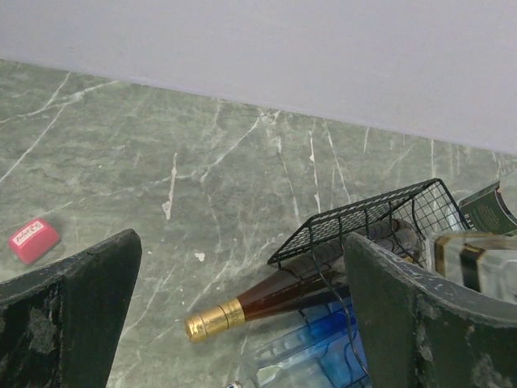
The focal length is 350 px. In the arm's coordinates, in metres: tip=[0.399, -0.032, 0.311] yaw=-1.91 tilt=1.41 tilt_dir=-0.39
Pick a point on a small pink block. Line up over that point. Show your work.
Small pink block: at (35, 239)
Spot straight below the gripper: (170, 334)
Offset right in the picture ~ -0.153 m
Offset up in the picture ~ 0.079 m
Picture right, in the arm's axes = (cos(yaw), sin(yaw)) = (cos(-1.91), sin(-1.91)) = (-0.333, -0.943)
Picture up, in the arm's axes = (-sin(yaw), cos(yaw)) = (0.943, -0.333)
Move = offset right * picture right + offset up * picture up = -0.153 * (-0.333, -0.943) + 0.079 * (0.943, -0.333) = (0.125, 0.118) m
Target = tip + move = (0.399, -0.032) + (0.125, 0.118) = (0.524, 0.086) m
Distance to move = sqrt(0.125**2 + 0.118**2) = 0.172 m
Lined up already (within 0.02 m)? 0.172 >= 0.02, so no
